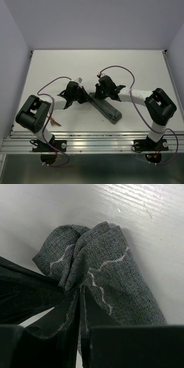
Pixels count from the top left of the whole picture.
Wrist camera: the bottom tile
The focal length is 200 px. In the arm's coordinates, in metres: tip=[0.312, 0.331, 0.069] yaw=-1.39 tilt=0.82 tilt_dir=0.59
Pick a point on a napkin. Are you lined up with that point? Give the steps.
Napkin: pixel (112, 268)
Going straight down, the gripper lands at: (99, 280)
Error right in the image: about 0.020 m
Error up in the image: about 0.016 m
Image right, in the arm's axes = (cos(yaw), sin(yaw)) = (cos(-1.39), sin(-1.39)) = (0.180, -0.984)
Image up, in the arm's axes = (-sin(yaw), cos(yaw)) = (0.984, 0.180)
Move = error right * image right + error up * image up = 0.020 * (0.180, -0.984) + 0.016 * (0.984, 0.180) = (0.019, -0.017) m
Target = tip + move = (0.312, 0.331) + (0.019, -0.017) = (0.331, 0.314) m
Length of the move = sqrt(0.019^2 + (-0.017)^2) = 0.025 m
Lined up (within 0.02 m)? 0.025 >= 0.02, so no
